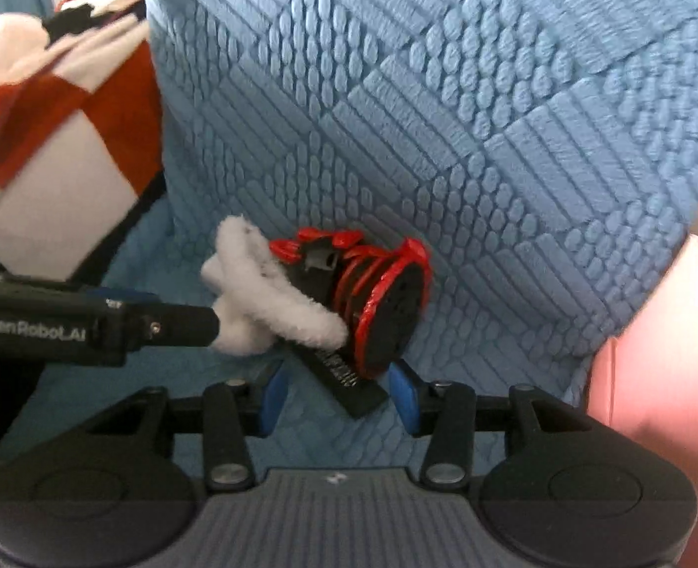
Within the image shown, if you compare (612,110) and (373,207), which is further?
(373,207)

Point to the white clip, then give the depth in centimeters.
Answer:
(263, 290), 19.1 centimeters

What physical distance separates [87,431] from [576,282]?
0.741ft

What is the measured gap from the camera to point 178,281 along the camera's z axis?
0.862ft

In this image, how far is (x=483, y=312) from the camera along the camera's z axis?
0.22m

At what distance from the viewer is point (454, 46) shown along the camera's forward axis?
138 mm

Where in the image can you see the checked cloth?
(35, 121)

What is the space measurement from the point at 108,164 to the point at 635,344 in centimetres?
36.1

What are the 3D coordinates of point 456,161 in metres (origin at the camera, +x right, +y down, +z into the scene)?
(0.056, -0.063, 0.178)

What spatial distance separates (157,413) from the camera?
72 millimetres

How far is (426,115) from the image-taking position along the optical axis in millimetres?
169

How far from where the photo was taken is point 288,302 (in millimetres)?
186

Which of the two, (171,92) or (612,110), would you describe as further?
(171,92)

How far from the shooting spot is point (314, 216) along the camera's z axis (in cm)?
24.1

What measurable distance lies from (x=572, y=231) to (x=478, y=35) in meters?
0.11

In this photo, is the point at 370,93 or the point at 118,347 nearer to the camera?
the point at 118,347

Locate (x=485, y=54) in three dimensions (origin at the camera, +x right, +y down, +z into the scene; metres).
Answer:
(0.062, -0.103, 0.134)

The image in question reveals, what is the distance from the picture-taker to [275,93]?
19.3 centimetres

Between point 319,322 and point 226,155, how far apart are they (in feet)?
0.46
